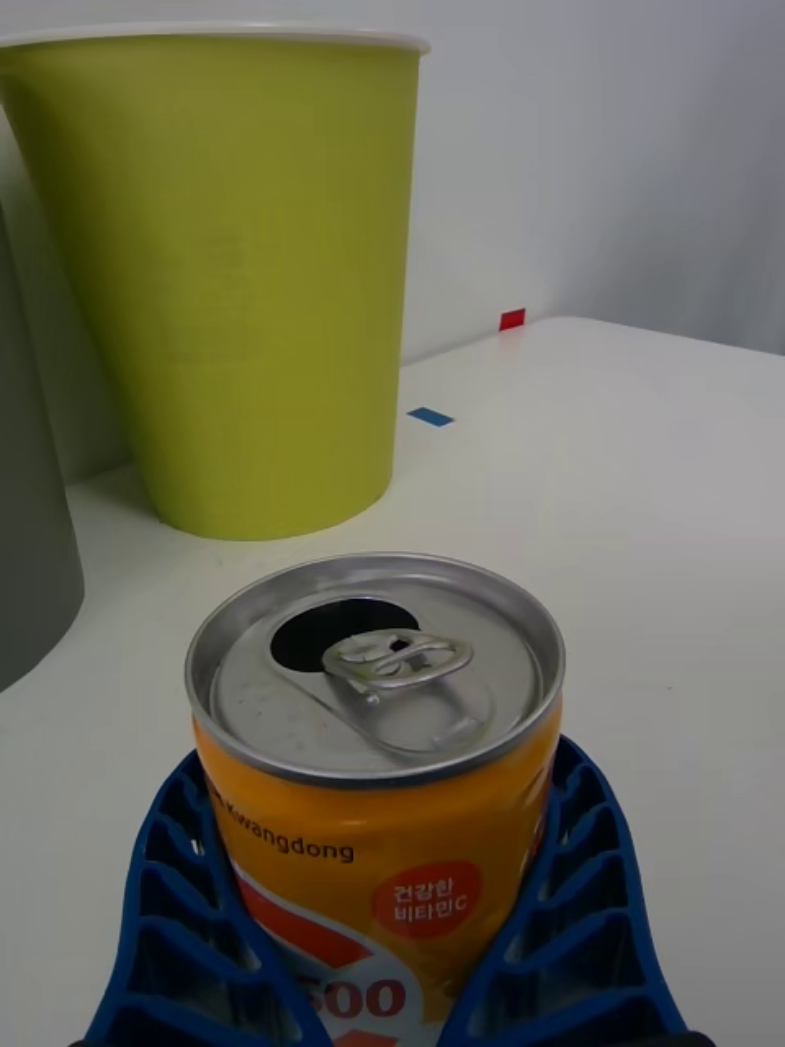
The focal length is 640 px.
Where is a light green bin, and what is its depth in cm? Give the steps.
Pixel: (237, 277)
Endpoints: (196, 534), (213, 32)
Span in pixels = sqrt((213 - 196)^2 + (534 - 32)^2) = 502 px
Actual span: about 23.6 cm
Depth = focal length * actual span / span in pixels = 640 * 23.6 / 502 = 30.1 cm
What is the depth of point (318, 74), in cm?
24.2
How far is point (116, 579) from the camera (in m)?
0.337
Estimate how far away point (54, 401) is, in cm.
40.7
